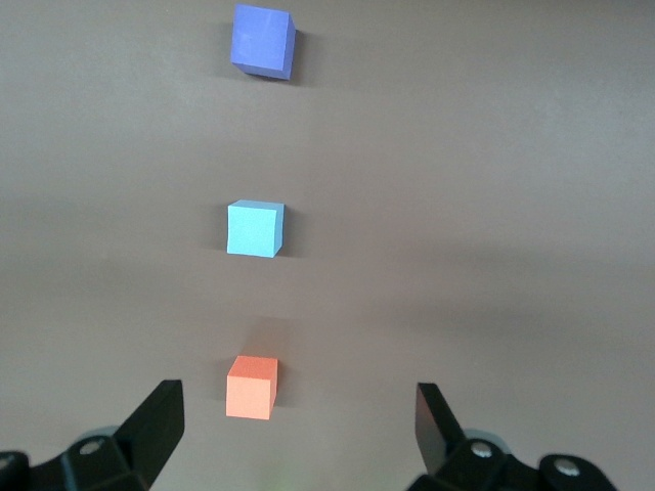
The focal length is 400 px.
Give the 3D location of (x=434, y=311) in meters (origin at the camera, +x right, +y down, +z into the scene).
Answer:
(0.150, 0.093, 0.569)

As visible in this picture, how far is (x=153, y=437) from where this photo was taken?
0.403ft

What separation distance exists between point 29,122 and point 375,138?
45.7 centimetres

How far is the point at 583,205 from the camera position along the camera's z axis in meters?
0.528

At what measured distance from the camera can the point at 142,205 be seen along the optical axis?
543 millimetres

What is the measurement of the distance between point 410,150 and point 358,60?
0.130 m

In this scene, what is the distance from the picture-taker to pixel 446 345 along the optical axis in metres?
0.581

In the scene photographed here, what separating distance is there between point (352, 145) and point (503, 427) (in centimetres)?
48.7

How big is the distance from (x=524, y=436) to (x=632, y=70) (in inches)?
21.12

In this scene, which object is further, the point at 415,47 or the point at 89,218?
the point at 89,218

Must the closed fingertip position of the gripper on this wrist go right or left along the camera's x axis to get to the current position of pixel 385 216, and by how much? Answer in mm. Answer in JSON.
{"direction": "right", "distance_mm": 86}

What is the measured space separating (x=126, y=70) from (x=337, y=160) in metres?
0.292

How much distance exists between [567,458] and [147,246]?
0.560m

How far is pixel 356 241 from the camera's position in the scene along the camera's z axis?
0.548m

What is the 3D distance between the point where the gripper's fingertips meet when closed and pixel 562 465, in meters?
0.096

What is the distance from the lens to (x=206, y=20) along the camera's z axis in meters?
0.485

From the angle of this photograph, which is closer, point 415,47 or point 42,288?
point 415,47

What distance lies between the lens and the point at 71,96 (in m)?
0.510

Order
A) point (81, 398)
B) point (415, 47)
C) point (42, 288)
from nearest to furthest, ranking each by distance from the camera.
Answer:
point (415, 47) < point (42, 288) < point (81, 398)

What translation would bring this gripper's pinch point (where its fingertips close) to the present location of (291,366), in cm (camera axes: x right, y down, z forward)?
(-4.8, 12.1, 43.3)

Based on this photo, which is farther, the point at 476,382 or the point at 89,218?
the point at 476,382

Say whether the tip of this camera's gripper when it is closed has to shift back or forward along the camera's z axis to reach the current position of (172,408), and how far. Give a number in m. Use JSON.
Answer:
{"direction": "back", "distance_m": 0.024}

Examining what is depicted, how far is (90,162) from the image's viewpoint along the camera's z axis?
0.530 meters

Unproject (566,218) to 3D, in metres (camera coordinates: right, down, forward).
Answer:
(0.320, -0.039, 0.532)

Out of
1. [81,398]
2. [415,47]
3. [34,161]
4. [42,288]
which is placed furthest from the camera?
[81,398]

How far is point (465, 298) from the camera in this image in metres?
0.563

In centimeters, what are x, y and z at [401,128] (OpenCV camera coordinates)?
(9.2, -15.3, 51.0)
